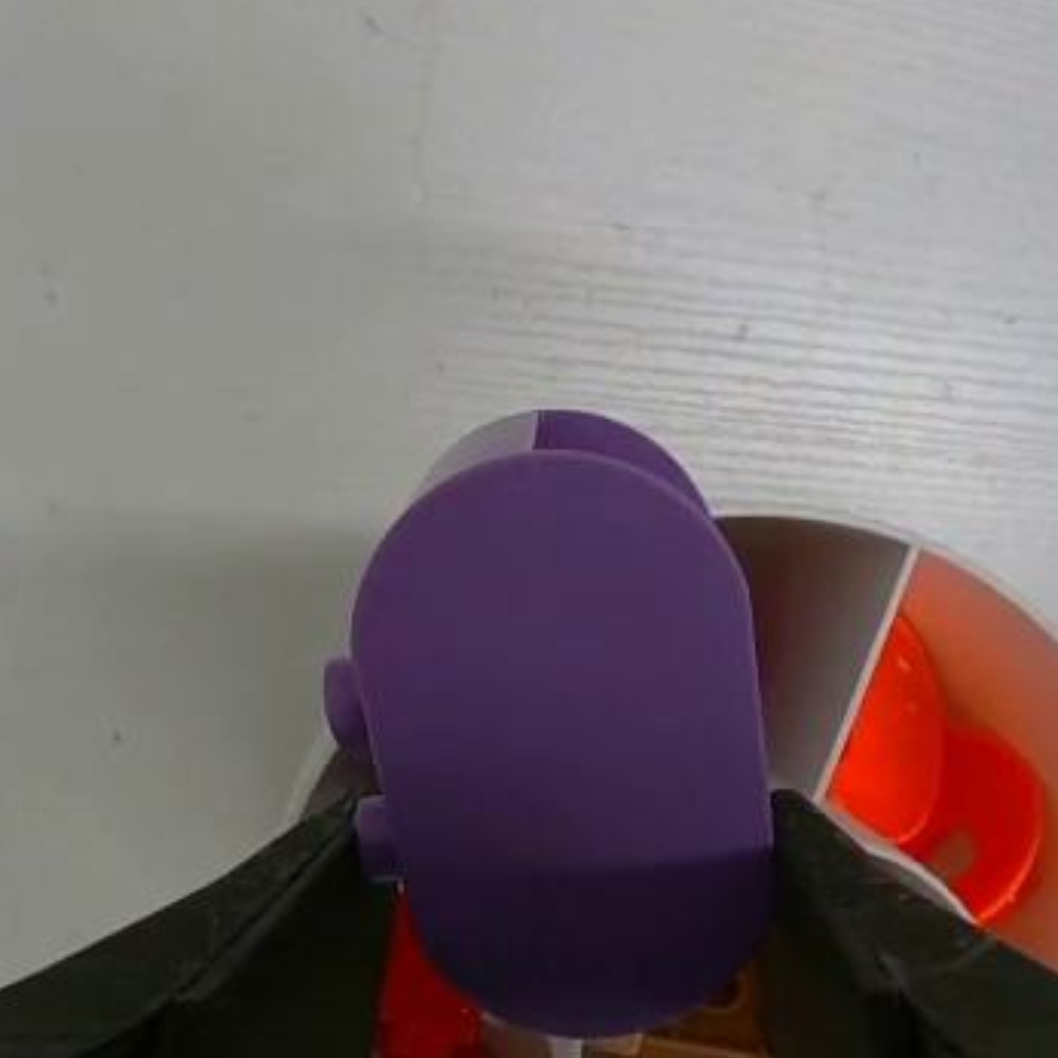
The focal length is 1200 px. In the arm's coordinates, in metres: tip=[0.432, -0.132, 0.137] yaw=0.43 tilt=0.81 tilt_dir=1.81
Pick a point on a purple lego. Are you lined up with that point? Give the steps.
Purple lego: pixel (554, 634)
Spot straight below the gripper: (567, 814)
Offset right in the picture ≈ -0.006 m
Offset up in the picture ≈ 0.024 m
Picture right, in the arm's axes = (cos(yaw), sin(yaw)) = (cos(0.43), sin(0.43)) = (0.909, 0.417)
Picture up, in the arm's axes = (-sin(yaw), cos(yaw)) = (-0.417, 0.909)
Move = offset right × picture right + offset up × picture up = -0.006 × (0.909, 0.417) + 0.024 × (-0.417, 0.909) = (-0.015, 0.019) m
Target = tip + move = (0.432, -0.132) + (-0.015, 0.019) = (0.417, -0.113) m
Distance to move = √((-0.015)² + 0.019²) = 0.024 m
Lined up (within 0.02 m)? 0.024 ≥ 0.02, so no
